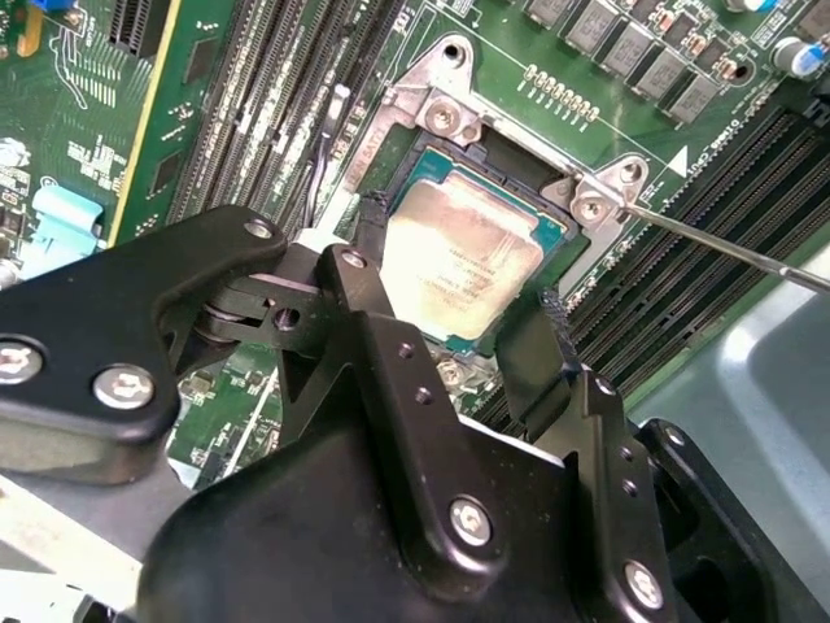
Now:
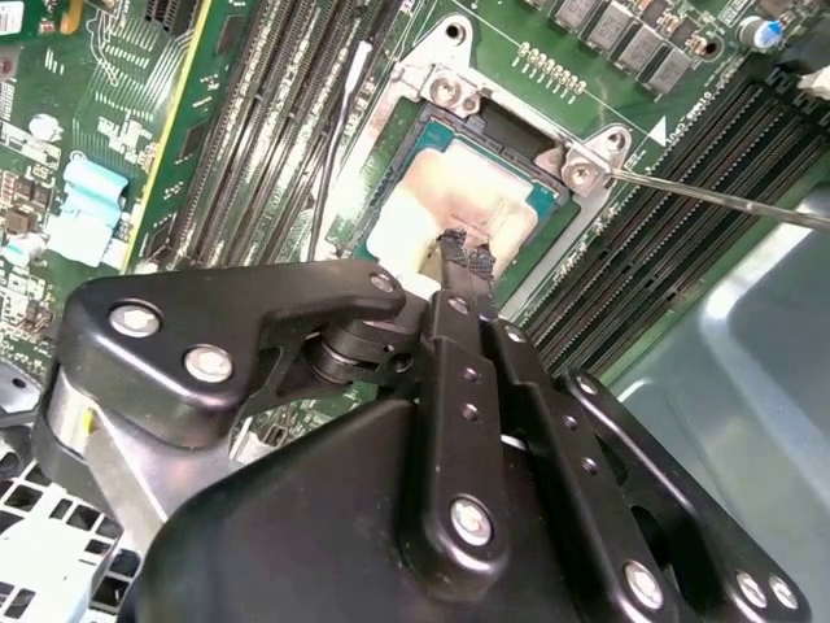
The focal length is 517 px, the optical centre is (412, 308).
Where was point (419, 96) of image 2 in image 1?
[414, 123]
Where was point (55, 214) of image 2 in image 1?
[27, 241]
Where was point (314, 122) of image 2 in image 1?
[299, 150]
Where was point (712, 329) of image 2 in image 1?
[730, 371]
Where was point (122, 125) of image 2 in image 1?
[94, 150]
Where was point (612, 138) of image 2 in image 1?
[627, 168]
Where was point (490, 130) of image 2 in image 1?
[493, 159]
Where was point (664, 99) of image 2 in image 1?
[686, 127]
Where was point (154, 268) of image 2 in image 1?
hidden
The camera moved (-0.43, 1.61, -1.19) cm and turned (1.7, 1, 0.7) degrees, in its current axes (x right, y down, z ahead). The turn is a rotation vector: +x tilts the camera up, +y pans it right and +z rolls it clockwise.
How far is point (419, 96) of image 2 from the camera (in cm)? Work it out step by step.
Same point in image 1: (414, 123)
Lens distortion: small
Without the rotation = (414, 123) rotated by (-1.7, -1, -0.7) degrees = (403, 140)
Disparity in y = 140 - 96 = 44 px
Pixels from centre = 140 - 308 = -168 px
Depth = (focal length * move down - pixels from centre * move ahead) / disparity = (517 * 1.61 - (-168) * (-1.19)) / 44 = (832.37 - 199.92) / 44 = 632.45 / 44 = 14.4 cm
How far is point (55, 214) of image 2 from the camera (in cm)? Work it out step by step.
Same point in image 1: (27, 241)
Lens distortion: small
Without the rotation = (27, 241) rotated by (-1.7, -1, -0.7) degrees = (13, 261)
Disparity in y = 261 - 214 = 47 px
Pixels from centre = 261 - 308 = -47 px
Depth = (focal length * move down - pixels from centre * move ahead) / disparity = (517 * 1.61 - (-47) * (-1.19)) / 47 = (832.37 - 55.93) / 47 = 776.44 / 47 = 16.5 cm
